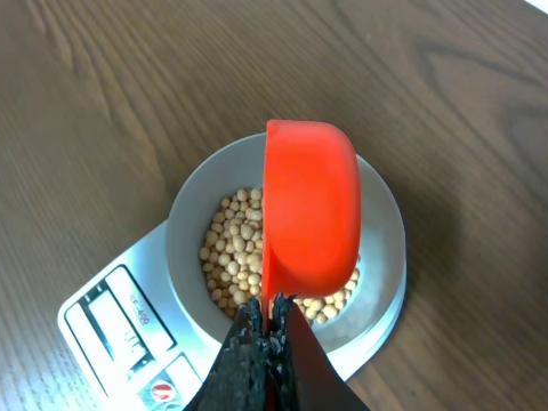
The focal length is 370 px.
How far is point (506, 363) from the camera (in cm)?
22.9
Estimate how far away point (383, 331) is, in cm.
21.0
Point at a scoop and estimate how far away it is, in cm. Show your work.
Location: (311, 161)
Endpoints: (264, 216), (360, 218)
Size in pixels = sqrt((360 - 264)**2 + (218 - 216)**2) = 96 px
Physical size ~ 2.6 cm
Distance from the camera = focal length * physical size / size in pixels = 370 * 2.6 / 96 = 10.0 cm
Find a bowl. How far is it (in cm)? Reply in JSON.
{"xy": [232, 170], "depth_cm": 21.8}
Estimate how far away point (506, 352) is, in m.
0.232
